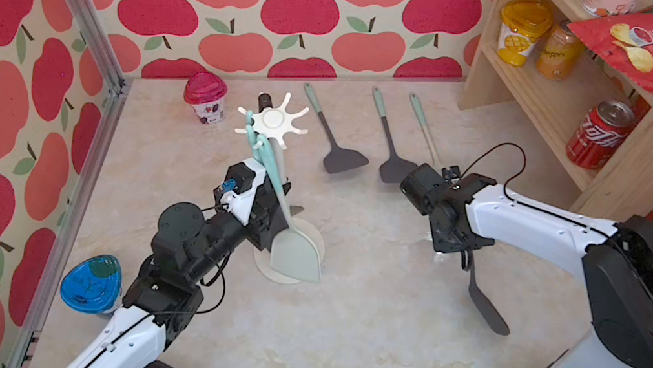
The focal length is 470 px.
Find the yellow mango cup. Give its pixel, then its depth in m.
(524, 20), 0.909 m
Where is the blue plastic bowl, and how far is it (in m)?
(92, 284), 0.792 m
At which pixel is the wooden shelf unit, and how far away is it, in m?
(527, 62), 0.963 m
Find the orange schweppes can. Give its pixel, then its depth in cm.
(559, 54), 88.4 cm
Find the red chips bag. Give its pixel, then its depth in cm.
(648, 50), 63.4 cm
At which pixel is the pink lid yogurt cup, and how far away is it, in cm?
(204, 92), 107.2 cm
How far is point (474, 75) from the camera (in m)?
1.08
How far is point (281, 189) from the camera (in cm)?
67.8
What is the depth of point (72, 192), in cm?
107.6
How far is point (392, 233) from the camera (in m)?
0.96
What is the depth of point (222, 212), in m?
0.69
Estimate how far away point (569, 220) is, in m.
0.54
